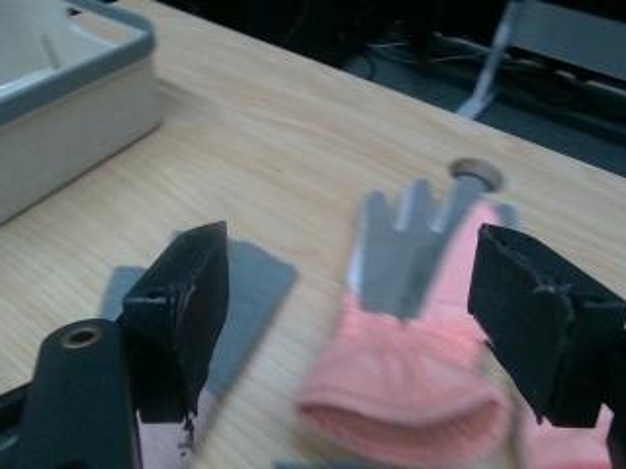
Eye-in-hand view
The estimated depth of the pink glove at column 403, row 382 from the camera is 19.9 cm.
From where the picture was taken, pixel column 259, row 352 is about 25.7 cm away.
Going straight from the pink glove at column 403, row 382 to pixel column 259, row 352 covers 9.4 cm.
